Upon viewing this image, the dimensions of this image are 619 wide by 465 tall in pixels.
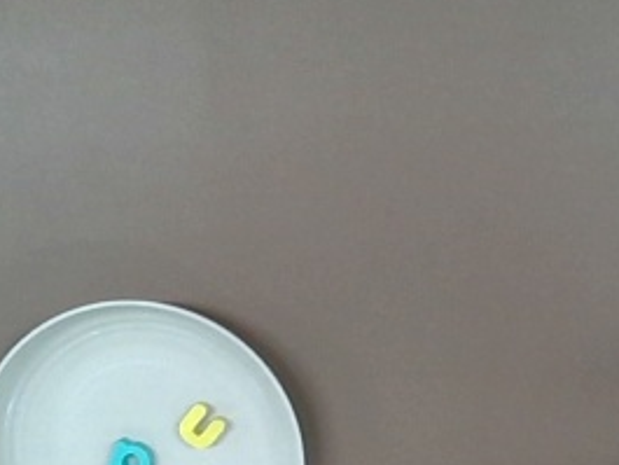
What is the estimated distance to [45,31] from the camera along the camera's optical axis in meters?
0.544

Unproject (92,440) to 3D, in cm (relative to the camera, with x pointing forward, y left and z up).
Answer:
(55.3, 13.3, -12.8)

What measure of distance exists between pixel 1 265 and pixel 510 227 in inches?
11.94

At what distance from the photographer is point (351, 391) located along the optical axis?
0.542 metres

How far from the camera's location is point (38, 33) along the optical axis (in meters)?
0.545

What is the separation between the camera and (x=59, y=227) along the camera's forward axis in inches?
21.69

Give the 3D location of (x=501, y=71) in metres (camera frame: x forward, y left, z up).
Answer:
(0.523, -0.109, 0.090)

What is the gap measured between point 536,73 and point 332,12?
0.120m

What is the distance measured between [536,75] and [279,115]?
14.8 cm

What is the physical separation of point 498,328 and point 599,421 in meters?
0.085

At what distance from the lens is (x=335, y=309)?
0.540m

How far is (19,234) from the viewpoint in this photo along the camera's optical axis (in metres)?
0.553

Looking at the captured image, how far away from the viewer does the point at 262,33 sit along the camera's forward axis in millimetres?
534

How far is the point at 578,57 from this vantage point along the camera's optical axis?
51.9 cm

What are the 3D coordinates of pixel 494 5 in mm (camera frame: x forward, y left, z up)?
(521, -104, 125)

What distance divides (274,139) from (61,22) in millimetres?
136

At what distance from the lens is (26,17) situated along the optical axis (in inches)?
21.44

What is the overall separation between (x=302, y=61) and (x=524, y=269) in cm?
17.5
